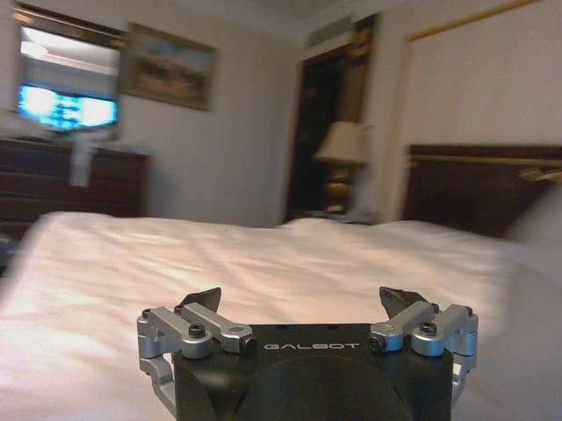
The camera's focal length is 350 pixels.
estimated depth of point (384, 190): 2680 mm.
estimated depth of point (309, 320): 711 mm.
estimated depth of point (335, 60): 3342 mm.
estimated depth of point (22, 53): 2679 mm.
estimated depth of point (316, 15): 3531 mm.
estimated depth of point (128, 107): 3134 mm.
